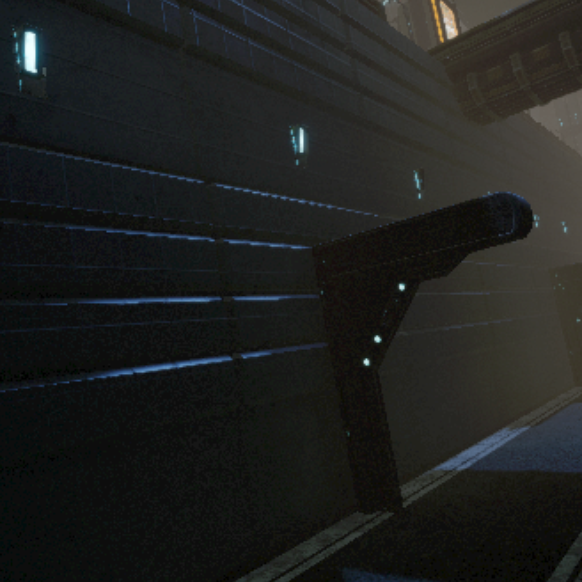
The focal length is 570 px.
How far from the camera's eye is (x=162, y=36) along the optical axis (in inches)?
350

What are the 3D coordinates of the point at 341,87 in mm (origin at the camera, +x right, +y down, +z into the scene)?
(1083, -4749, 13661)

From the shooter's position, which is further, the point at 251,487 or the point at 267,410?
the point at 267,410

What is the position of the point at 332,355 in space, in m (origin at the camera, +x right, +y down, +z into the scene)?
(0.70, 1.21, 10.87)

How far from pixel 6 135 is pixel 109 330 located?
2.70 meters

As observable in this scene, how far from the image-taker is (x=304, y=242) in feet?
36.9

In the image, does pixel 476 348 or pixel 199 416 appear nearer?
pixel 199 416

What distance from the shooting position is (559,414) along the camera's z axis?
1908 centimetres

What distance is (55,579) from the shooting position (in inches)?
232

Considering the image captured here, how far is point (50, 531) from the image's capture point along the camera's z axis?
234 inches

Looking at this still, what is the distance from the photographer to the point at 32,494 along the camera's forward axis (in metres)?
5.85

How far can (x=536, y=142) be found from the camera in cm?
2959

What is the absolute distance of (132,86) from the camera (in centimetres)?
833

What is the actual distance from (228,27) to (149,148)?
11.3ft

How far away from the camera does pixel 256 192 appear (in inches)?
398

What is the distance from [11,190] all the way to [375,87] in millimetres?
11339

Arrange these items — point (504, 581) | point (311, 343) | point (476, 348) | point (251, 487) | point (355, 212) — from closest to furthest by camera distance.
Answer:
point (504, 581) → point (251, 487) → point (311, 343) → point (355, 212) → point (476, 348)

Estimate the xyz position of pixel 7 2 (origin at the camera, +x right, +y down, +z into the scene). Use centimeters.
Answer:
(-364, -372, 678)

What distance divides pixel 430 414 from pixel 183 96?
9511 mm

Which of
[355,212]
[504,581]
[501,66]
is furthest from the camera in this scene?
[501,66]

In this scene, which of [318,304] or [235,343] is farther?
[318,304]

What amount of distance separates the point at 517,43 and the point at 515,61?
526 millimetres

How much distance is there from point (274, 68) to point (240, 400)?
6649 mm
